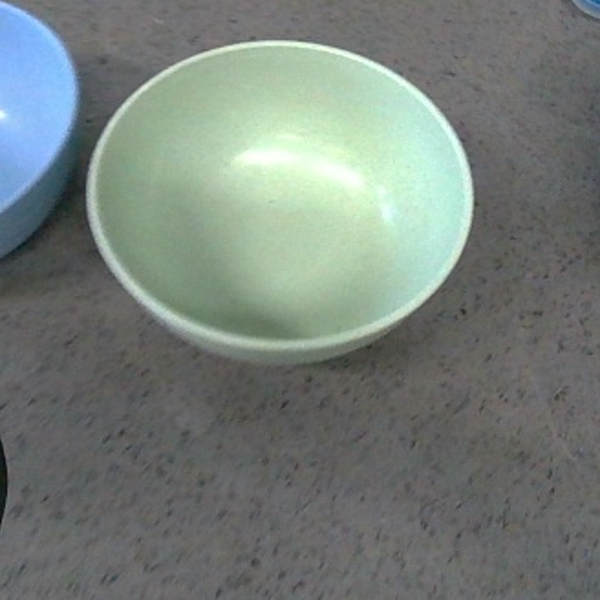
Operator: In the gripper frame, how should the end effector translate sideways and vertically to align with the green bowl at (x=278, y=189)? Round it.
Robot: 1 centimeter right; 5 centimeters down.
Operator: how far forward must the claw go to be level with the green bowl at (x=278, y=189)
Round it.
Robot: Approx. 22 centimeters.
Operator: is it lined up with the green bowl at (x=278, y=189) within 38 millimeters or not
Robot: No.
